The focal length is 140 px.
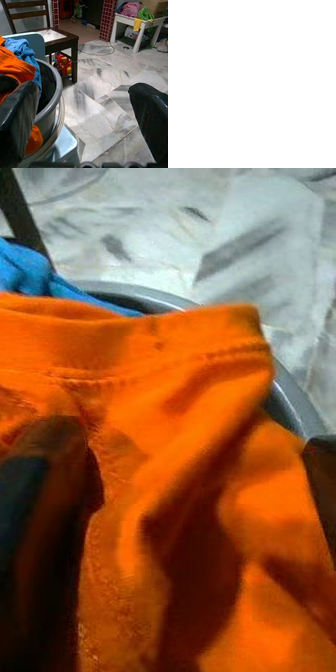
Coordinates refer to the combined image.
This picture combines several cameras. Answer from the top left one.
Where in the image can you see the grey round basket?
[54, 95]

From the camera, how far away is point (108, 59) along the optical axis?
1.690 meters

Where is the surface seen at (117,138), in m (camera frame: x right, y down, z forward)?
(0.212, 0.342, 0.914)

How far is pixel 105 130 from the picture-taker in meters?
0.948

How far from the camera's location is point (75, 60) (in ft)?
3.889

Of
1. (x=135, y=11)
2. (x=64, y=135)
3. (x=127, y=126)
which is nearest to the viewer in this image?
(x=64, y=135)

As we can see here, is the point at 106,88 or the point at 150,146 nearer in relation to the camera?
the point at 150,146

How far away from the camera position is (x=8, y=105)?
64 millimetres

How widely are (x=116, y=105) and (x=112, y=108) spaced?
0.174ft

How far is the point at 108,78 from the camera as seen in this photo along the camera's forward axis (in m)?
1.400

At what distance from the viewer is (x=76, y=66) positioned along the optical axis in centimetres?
121.9

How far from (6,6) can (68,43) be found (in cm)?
54.8

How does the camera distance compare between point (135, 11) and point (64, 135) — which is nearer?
point (64, 135)

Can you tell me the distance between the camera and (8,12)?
1.056m

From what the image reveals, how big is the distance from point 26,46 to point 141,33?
1646mm

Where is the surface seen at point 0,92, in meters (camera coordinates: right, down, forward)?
(-0.119, 0.012, 0.196)

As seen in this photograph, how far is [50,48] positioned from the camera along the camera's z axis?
0.981 meters

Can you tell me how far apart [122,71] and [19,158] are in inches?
59.36
